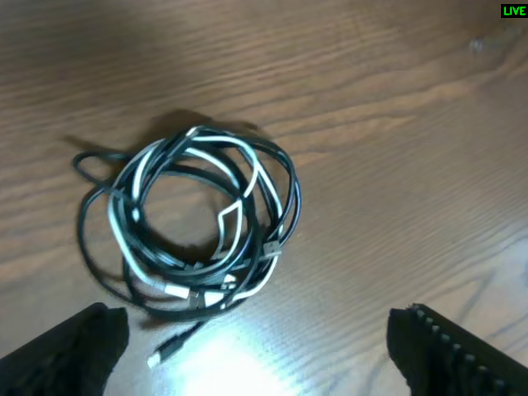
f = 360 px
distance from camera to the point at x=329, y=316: 0.31 m
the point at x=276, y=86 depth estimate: 0.30 m
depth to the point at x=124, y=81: 0.26 m
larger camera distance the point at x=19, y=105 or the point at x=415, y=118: the point at x=415, y=118
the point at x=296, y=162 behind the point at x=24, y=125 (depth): 0.07 m
